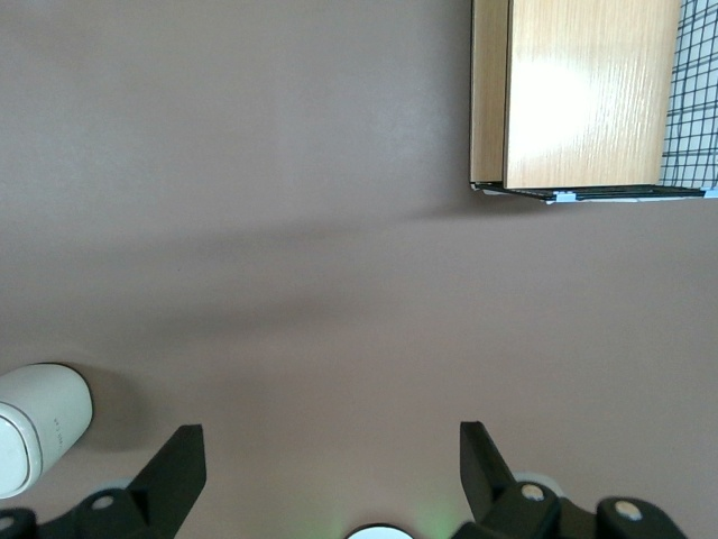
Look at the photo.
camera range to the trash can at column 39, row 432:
53.7 centimetres
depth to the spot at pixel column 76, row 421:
60.5 centimetres
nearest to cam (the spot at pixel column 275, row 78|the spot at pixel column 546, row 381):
the spot at pixel column 275, row 78
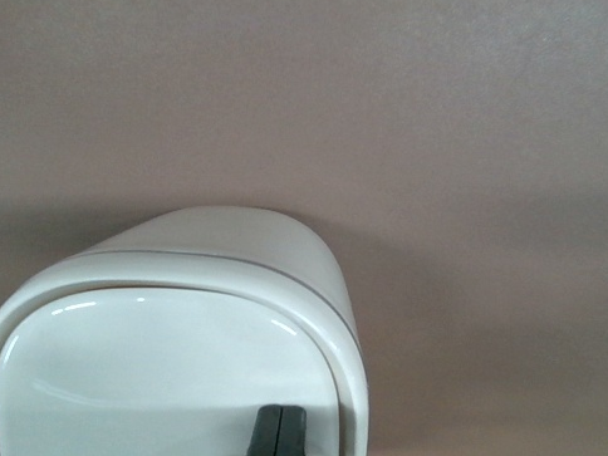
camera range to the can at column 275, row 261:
16.1 centimetres
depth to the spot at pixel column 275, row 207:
26.1 centimetres
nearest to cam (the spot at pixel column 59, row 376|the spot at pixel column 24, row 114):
the spot at pixel column 59, row 376
